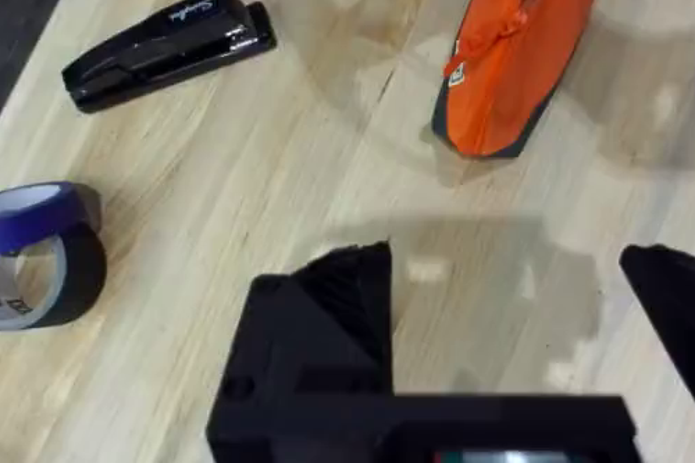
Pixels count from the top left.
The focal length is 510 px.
narrower than 3cm, the black stapler located at (209, 31)?
No.
Camera distance of the black stapler located at (209, 31)? Tell me briefly.
Somewhere near 40.3cm.
